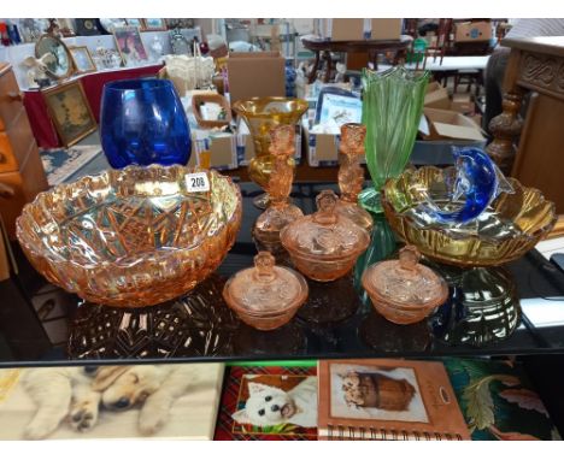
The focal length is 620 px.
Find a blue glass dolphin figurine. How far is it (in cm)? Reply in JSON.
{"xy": [470, 187], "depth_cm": 71.4}
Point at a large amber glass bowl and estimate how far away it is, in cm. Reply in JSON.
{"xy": [133, 233], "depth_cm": 78.4}
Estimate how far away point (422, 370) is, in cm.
85.9
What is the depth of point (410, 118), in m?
0.862
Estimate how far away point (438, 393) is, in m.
0.827
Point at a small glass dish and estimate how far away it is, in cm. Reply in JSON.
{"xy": [470, 237], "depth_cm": 71.3}
